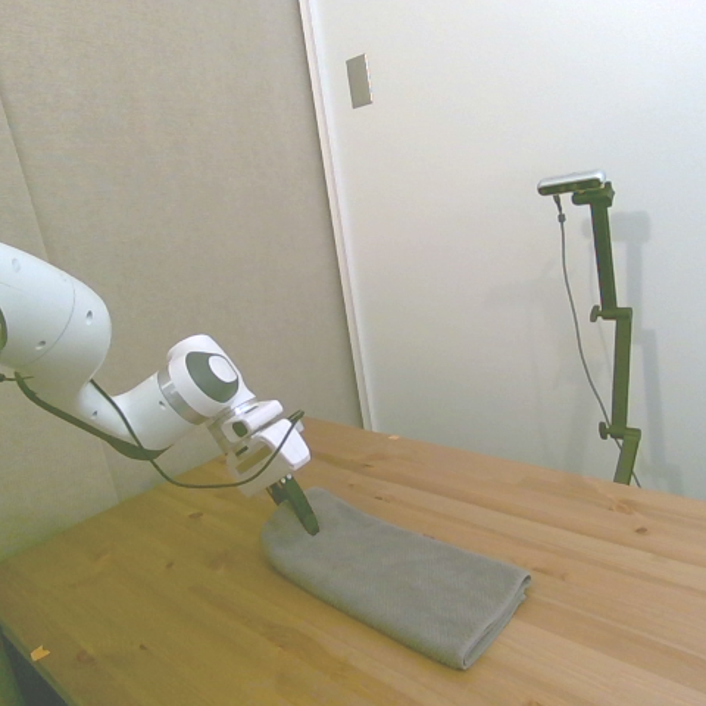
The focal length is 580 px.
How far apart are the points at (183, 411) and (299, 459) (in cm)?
17.0
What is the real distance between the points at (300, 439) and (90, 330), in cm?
33.4
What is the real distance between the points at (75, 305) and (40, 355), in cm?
5.8
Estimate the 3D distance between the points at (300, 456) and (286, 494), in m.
0.09
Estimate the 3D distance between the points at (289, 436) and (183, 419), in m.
0.14
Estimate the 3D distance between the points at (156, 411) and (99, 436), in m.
0.07
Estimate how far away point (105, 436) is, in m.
0.75
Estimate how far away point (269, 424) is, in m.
0.83
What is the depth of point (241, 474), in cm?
93.0
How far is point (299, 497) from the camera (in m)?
0.88
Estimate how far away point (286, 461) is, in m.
0.82
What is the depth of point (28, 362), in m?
0.56
